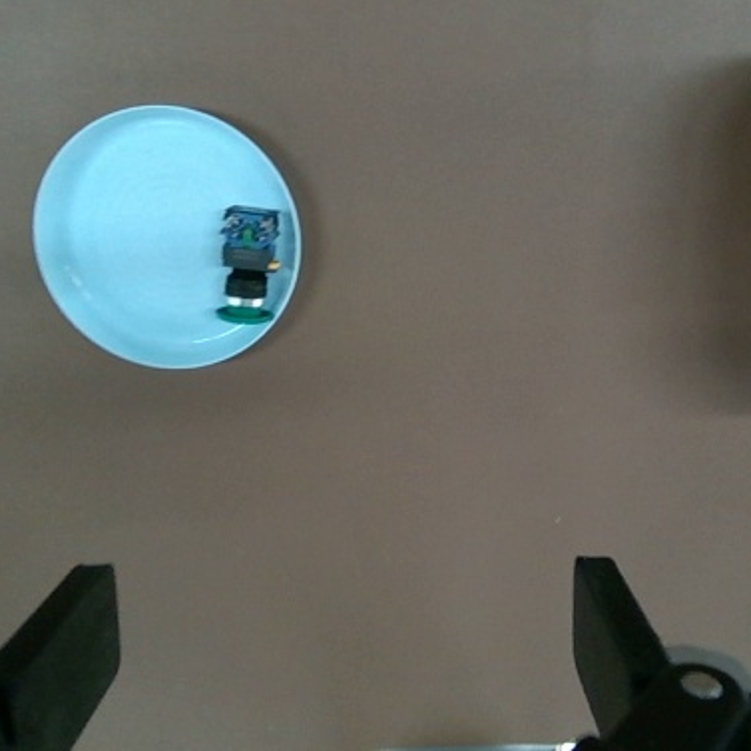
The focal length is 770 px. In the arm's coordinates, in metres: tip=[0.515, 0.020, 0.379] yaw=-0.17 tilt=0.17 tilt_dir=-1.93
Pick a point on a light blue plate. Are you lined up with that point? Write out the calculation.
Light blue plate: pixel (138, 192)
Spot straight below the gripper: (400, 232)
Offset right in the image ≈ -0.182 m
Offset up in the image ≈ 0.032 m
Image right, in the arm's axes = (cos(yaw), sin(yaw)) = (cos(-0.17), sin(-0.17)) = (0.986, -0.169)
Image up, in the arm's axes = (-sin(yaw), cos(yaw)) = (0.169, 0.986)
Move = offset right × image right + offset up × image up = -0.182 × (0.986, -0.169) + 0.032 × (0.169, 0.986) = (-0.174, 0.062) m
New position = tip + move = (0.515, 0.020) + (-0.174, 0.062) = (0.341, 0.082) m
Length of the move = √((-0.174)² + 0.062²) = 0.185 m
Lined up (within 0.02 m)? 0.185 ≥ 0.02, so no
